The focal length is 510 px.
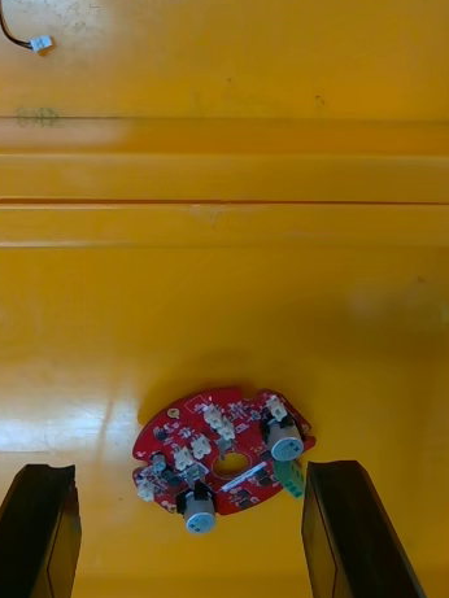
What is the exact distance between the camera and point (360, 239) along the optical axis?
16.8 centimetres

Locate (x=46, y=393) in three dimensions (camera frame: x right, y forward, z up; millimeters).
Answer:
(-90, 260, -48)

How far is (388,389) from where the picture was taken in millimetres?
274

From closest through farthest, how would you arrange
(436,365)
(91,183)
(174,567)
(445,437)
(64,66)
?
(91,183) → (64,66) → (436,365) → (445,437) → (174,567)

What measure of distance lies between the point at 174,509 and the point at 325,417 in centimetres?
9.4

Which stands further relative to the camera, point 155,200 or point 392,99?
point 392,99

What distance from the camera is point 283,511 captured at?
0.305 m

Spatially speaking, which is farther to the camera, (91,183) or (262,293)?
(262,293)

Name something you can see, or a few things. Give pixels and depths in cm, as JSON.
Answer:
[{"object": "circuit board", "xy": [225, 457], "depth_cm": 27.5}]

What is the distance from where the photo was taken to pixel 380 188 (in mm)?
161

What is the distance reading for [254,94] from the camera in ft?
0.676

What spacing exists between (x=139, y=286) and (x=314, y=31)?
0.134 meters

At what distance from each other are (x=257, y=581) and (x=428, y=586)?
4.23 inches

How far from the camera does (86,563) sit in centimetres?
31.1

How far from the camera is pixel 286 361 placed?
262 millimetres

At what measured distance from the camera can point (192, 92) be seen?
204 millimetres

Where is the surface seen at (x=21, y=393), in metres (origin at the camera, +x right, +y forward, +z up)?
(-0.103, 0.259, -0.048)
